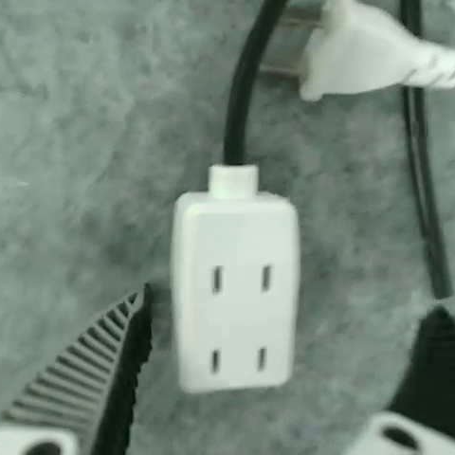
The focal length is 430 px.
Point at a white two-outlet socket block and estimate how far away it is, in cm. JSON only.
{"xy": [235, 288], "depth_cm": 10.3}
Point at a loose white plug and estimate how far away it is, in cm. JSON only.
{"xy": [360, 46], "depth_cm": 10.6}
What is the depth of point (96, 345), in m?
0.096
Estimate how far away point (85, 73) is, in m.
0.105
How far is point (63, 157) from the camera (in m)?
0.108
